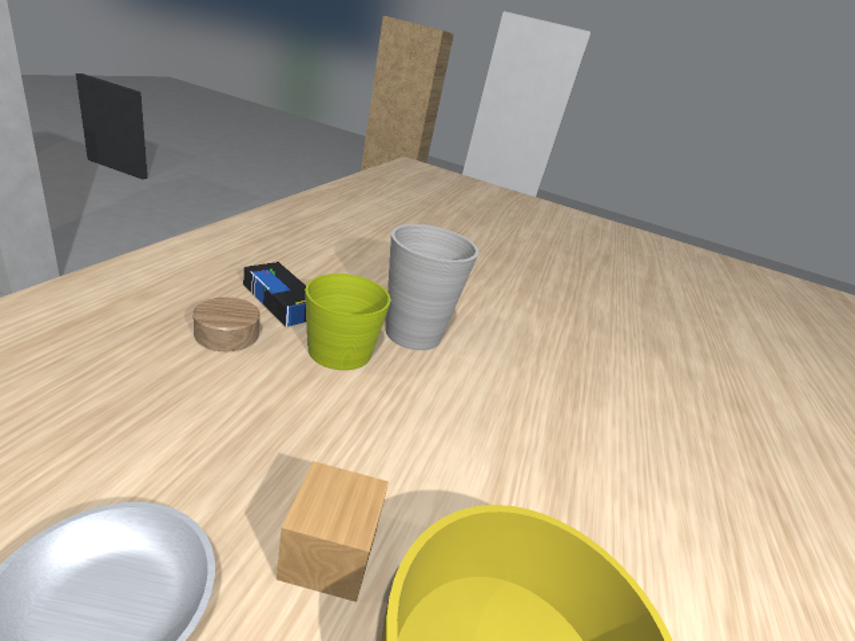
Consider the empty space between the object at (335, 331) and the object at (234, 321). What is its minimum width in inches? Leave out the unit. 1.5
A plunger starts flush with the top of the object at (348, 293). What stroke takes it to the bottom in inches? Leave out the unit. 1.9
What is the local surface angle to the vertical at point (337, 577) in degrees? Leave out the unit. 0
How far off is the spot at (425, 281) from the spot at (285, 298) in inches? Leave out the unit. 5.0
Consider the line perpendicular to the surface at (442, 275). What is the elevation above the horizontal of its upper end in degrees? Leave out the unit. 7
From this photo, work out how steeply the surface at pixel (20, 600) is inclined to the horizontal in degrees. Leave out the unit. 38
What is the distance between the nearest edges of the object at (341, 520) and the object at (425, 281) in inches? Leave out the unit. 7.0
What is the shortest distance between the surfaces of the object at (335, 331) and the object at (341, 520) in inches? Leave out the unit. 4.9
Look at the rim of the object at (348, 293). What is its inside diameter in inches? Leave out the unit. 2.5
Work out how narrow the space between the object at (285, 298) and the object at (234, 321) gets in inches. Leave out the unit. 0.9
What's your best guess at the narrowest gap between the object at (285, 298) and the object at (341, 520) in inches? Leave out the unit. 7.3
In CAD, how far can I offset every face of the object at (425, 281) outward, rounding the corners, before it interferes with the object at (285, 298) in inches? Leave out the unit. 2.2
